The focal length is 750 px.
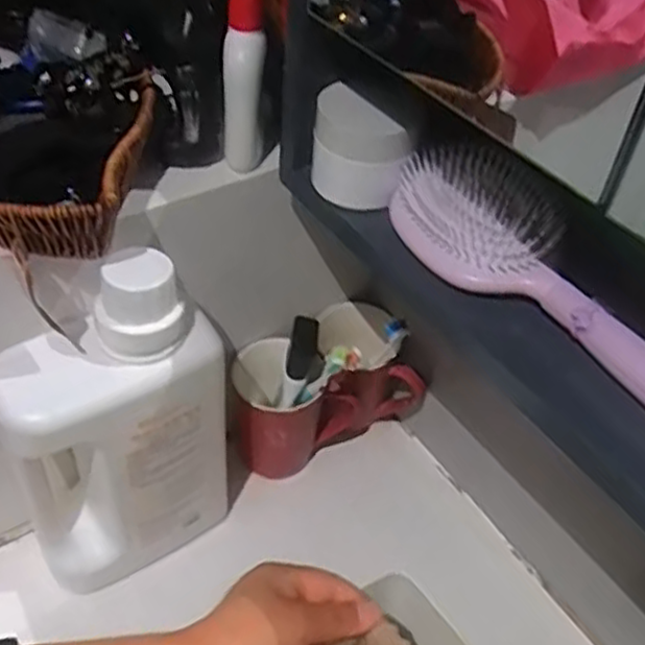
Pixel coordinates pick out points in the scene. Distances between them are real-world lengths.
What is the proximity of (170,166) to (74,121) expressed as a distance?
0.098 meters

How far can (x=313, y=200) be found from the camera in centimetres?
61.6

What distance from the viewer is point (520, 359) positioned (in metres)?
0.662

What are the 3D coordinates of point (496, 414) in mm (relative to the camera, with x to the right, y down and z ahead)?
(157, 83, 692)

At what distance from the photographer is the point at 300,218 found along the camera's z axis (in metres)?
0.624

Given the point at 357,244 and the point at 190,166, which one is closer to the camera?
the point at 190,166

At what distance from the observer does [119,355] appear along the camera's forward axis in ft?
1.621

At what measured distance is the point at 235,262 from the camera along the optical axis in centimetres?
61.6

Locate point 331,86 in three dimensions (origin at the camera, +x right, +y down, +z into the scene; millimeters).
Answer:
(6, -153, 485)

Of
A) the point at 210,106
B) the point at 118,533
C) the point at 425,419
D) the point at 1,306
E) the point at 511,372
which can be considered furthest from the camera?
the point at 425,419

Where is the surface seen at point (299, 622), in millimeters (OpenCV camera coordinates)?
(-14, 171, 435)

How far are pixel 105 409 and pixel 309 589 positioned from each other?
172 mm

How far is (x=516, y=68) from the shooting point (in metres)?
0.672

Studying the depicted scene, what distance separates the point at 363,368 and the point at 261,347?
0.096m

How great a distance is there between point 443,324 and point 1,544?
43.4 cm

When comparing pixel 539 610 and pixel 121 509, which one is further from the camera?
pixel 539 610

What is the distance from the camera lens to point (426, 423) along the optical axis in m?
0.752

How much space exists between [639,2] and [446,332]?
0.342m

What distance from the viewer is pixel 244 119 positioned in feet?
1.747

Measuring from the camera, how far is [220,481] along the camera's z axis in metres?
0.625

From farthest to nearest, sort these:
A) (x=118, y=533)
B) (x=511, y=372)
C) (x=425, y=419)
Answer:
1. (x=425, y=419)
2. (x=511, y=372)
3. (x=118, y=533)

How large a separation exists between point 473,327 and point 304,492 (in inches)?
8.67
